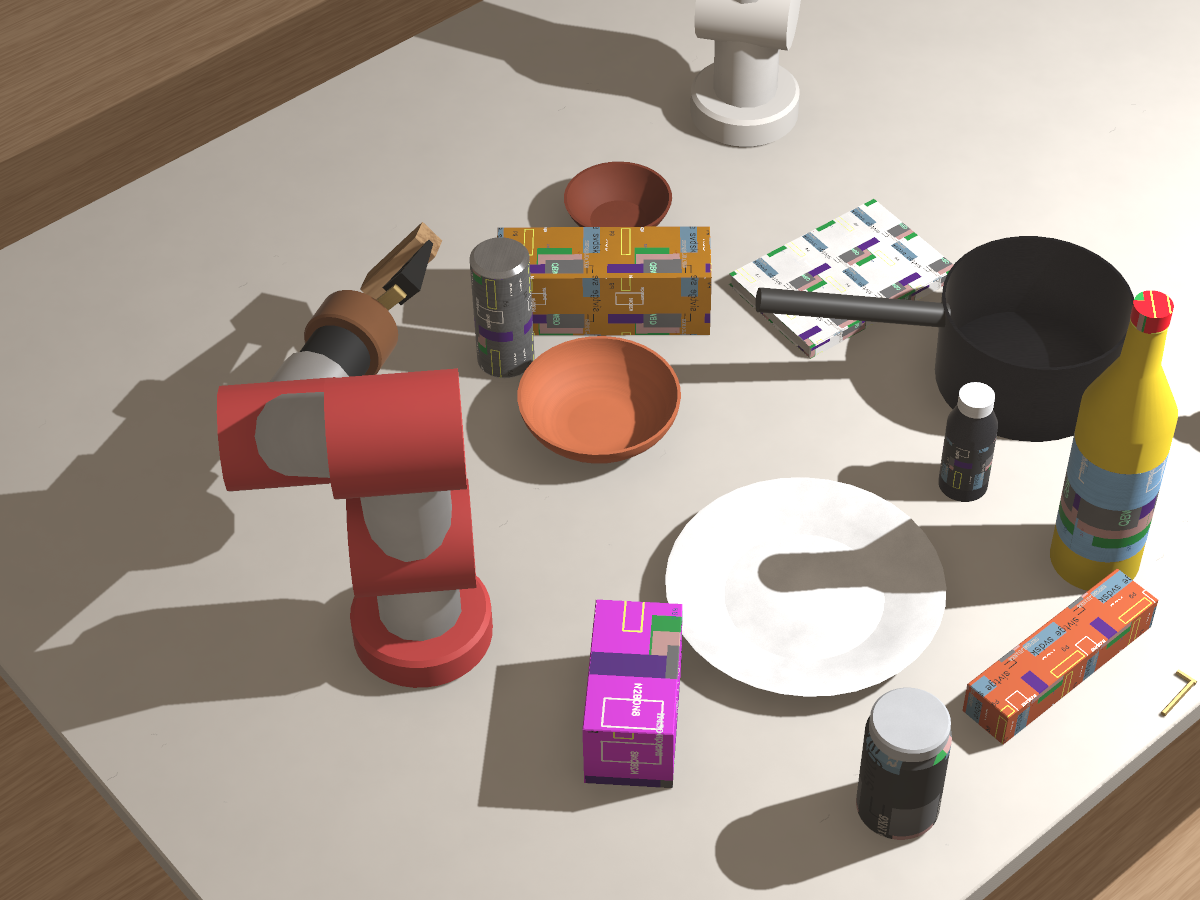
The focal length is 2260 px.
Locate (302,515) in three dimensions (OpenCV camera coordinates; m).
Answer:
(-0.260, 0.057, 1.976)

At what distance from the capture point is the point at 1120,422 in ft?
5.786

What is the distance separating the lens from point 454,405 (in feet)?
5.254

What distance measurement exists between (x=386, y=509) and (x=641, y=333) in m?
0.505

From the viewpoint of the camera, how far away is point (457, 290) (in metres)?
2.162

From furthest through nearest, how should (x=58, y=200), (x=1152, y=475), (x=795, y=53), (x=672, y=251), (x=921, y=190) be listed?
(x=58, y=200)
(x=795, y=53)
(x=921, y=190)
(x=672, y=251)
(x=1152, y=475)

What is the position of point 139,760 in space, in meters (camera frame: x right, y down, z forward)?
(-0.367, 0.248, 1.806)

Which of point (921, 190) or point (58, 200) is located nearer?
point (921, 190)

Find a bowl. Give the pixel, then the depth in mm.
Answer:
[599,399], 2058 mm

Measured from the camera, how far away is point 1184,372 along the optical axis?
81.74 inches

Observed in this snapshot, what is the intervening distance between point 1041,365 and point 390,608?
0.663 meters

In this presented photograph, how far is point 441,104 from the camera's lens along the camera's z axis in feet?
7.707

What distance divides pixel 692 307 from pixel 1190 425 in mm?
461

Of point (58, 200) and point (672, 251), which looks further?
point (58, 200)

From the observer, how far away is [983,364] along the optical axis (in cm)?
197.3

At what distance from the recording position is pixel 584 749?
175.0cm

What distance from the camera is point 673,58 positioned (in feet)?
7.856

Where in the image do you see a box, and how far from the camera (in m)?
[632,694], 1.752 m

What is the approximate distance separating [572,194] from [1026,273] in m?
0.447
